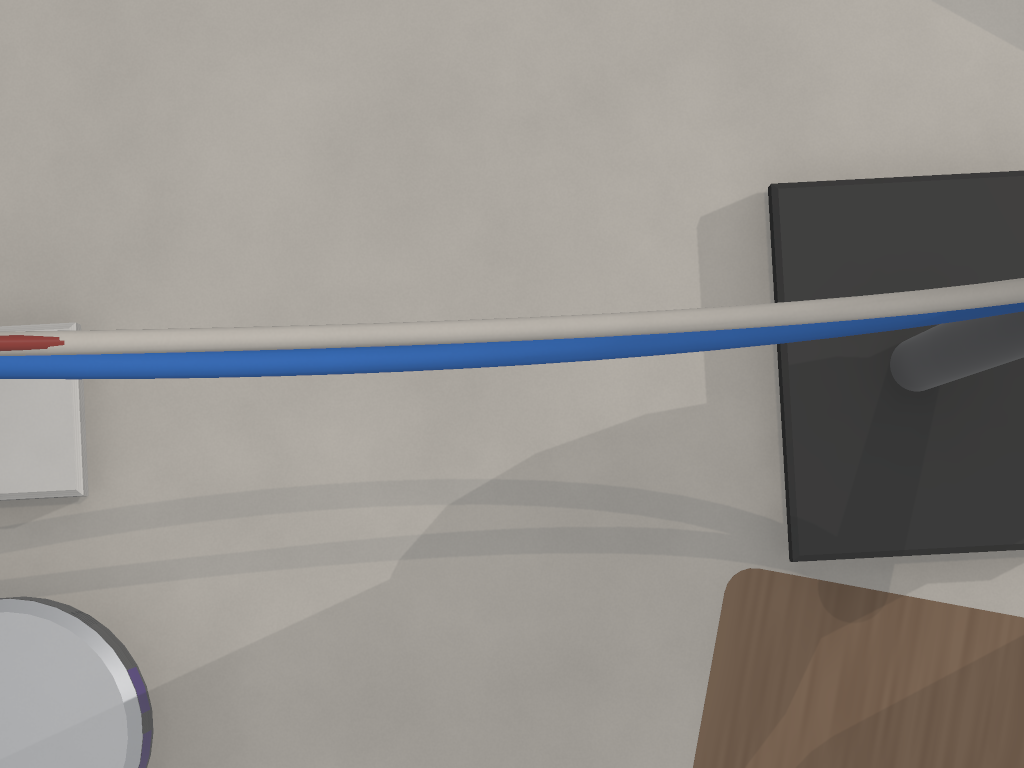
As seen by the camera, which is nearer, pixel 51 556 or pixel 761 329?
pixel 761 329

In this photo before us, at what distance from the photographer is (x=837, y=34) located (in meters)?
0.901

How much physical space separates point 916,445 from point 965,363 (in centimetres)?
12.3

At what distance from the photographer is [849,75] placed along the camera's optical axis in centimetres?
90.0

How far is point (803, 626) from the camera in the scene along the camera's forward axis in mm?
890

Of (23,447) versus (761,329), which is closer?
(761,329)

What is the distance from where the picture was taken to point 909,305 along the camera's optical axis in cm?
61.3

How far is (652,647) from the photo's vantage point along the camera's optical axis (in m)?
0.890

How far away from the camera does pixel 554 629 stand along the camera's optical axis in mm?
890

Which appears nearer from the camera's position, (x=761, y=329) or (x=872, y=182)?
(x=761, y=329)

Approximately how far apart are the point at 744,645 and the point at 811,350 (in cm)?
9.8

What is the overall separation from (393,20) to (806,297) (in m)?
0.163

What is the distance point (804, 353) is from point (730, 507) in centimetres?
5.6

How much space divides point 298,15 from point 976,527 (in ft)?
0.904

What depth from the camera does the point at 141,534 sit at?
891 millimetres

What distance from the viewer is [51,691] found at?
33.62 inches

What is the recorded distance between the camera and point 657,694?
88.9cm

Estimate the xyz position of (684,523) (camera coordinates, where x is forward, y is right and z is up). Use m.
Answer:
(0.892, 0.056, -0.045)

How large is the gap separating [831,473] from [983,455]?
0.161ft

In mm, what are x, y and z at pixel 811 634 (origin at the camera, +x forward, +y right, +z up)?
(890, 97, -81)

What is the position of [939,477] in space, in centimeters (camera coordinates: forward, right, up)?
(87.8, 13.7, -3.0)
